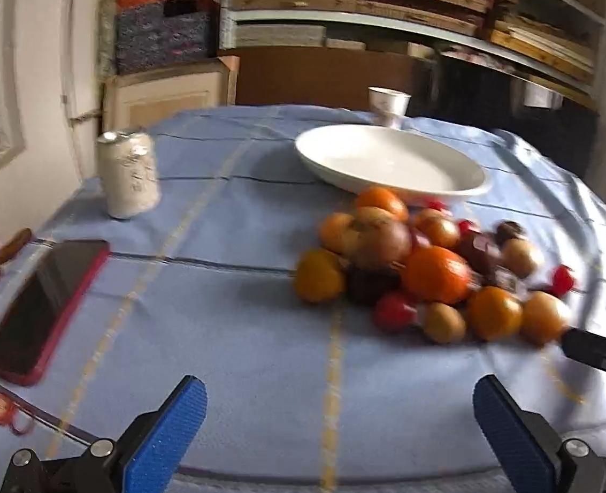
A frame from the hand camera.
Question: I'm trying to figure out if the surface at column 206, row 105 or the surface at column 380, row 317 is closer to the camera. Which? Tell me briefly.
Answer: The surface at column 380, row 317 is nearer.

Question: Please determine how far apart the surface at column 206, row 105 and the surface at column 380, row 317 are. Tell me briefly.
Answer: Looks like 138.8 centimeters.

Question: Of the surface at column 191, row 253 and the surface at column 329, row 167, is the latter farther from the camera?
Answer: Yes.

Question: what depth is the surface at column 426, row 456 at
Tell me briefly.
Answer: Roughly 12.8 centimeters.

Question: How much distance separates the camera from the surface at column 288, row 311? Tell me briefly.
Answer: Approximately 22.5 centimeters.

